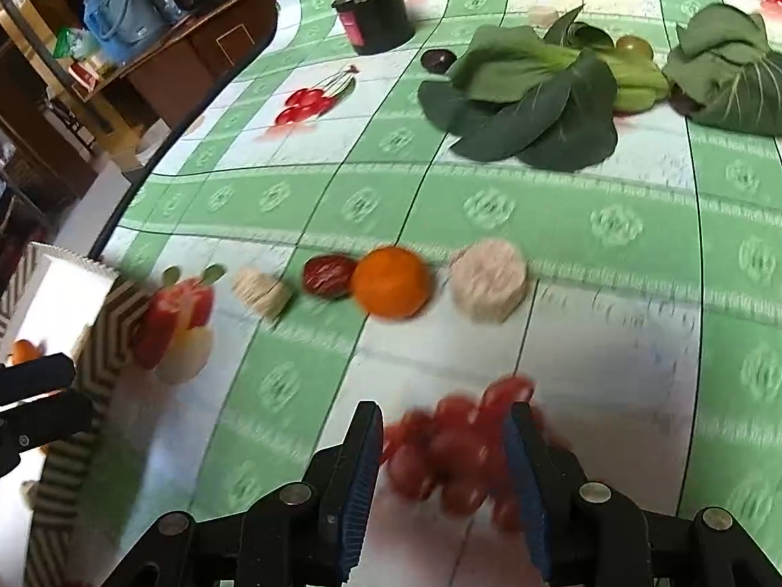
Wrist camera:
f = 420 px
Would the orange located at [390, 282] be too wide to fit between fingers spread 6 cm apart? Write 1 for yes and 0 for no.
0
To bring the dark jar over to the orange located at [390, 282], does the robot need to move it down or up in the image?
down
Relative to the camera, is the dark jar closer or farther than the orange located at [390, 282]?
farther
